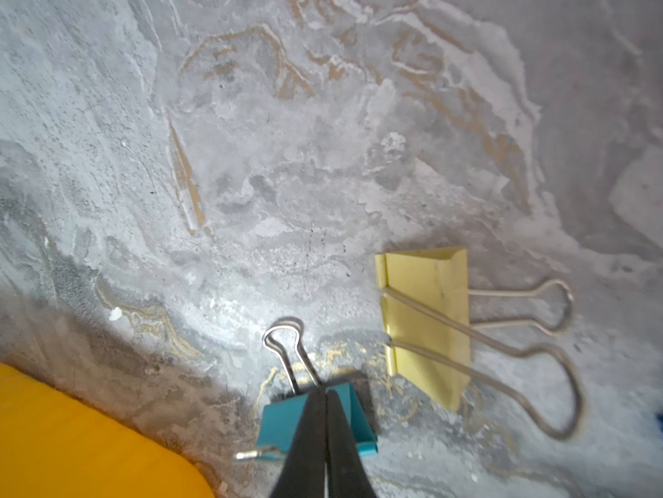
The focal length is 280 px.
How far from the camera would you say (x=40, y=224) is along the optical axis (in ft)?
0.540

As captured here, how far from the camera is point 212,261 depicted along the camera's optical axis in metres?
0.142

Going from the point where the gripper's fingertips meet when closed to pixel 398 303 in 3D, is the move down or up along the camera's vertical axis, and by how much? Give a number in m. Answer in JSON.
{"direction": "up", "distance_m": 0.029}

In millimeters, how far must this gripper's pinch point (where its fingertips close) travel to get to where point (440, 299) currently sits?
52

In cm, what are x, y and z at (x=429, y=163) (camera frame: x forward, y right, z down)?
(11.1, 3.8, -3.2)

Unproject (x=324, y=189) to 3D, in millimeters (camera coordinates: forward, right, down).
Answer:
(122, -3, -25)

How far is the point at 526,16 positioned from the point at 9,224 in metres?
0.288

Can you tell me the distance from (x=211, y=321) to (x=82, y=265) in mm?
90

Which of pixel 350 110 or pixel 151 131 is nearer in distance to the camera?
pixel 350 110

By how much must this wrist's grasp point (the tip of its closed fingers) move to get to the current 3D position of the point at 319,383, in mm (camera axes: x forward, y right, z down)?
(46, -5, 14)

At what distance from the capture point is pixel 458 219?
11.2cm

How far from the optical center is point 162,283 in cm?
15.2

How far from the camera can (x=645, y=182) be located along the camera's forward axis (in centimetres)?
9.7

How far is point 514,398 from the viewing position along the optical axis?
12.1 centimetres

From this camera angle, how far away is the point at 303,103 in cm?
11.7

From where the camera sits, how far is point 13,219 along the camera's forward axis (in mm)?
169

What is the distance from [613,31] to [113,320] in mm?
258

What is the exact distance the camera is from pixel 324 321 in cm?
13.4

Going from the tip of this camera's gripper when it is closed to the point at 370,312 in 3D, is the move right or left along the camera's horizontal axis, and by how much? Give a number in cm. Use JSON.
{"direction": "right", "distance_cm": 1.9}

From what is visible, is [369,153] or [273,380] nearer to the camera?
[369,153]

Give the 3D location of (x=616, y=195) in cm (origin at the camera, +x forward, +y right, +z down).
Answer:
(9.9, 10.0, -1.7)

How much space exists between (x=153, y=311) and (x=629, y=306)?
0.218 m

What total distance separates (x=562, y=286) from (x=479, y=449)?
0.078m

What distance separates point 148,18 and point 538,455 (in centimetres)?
25.2
